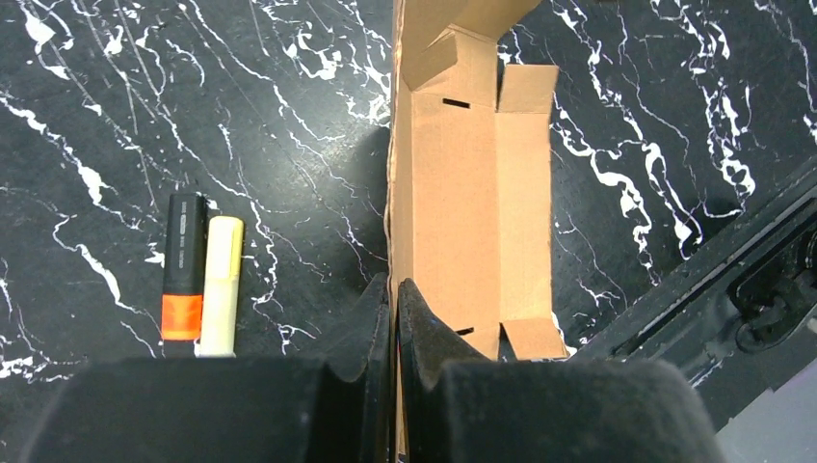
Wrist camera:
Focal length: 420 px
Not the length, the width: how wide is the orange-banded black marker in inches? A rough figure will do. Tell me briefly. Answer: In reality, the orange-banded black marker is 1 inch wide.
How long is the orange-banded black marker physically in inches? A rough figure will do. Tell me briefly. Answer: Tip to tip, the orange-banded black marker measures about 4 inches.
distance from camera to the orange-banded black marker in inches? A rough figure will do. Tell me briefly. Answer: Along the camera's viewing axis, the orange-banded black marker is 12 inches out.
